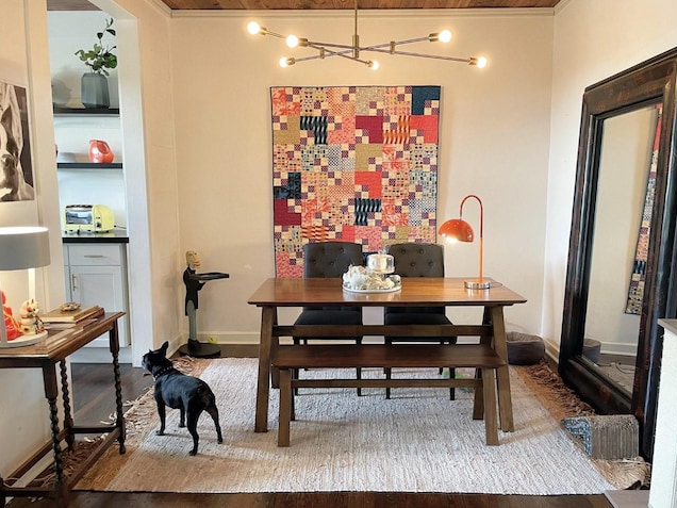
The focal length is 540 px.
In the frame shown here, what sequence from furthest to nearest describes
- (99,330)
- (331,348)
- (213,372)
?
(213,372)
(331,348)
(99,330)

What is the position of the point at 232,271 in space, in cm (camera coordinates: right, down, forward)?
(-89, 14, 452)

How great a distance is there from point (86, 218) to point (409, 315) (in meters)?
2.52

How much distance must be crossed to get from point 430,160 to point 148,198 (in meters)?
2.19

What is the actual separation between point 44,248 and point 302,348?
4.64ft

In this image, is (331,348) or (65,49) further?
(65,49)

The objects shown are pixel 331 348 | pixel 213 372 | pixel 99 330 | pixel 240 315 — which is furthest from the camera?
pixel 240 315

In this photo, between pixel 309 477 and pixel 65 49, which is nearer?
pixel 309 477

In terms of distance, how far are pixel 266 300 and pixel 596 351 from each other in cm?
202

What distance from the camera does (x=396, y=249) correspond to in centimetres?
375

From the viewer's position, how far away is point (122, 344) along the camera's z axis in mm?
3982

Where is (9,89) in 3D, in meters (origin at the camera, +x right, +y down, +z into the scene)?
(-1.41, -0.70, 2.30)

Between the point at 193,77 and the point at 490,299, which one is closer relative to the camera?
the point at 490,299

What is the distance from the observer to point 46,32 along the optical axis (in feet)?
8.54

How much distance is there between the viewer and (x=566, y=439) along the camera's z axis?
2.82m

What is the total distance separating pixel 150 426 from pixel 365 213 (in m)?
2.30

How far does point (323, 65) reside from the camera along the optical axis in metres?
4.29

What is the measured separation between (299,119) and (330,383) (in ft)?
7.68

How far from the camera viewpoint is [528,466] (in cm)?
256

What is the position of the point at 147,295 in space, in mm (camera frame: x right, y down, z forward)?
(-1396, 303, 3927)

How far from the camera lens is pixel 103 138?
14.3 ft

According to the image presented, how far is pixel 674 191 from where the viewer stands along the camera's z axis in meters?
2.44

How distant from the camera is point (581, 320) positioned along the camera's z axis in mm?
3466
